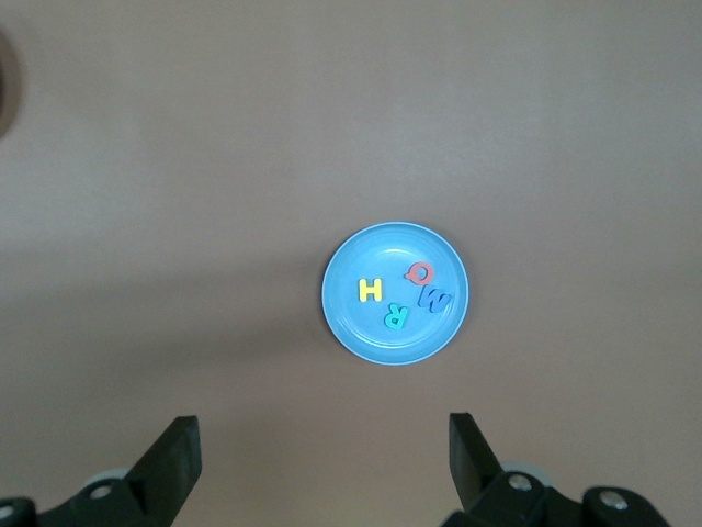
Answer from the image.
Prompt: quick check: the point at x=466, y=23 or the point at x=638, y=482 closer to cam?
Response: the point at x=466, y=23

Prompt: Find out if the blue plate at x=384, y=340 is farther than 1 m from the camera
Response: no

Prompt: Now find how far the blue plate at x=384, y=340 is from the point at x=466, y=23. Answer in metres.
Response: 0.433 m

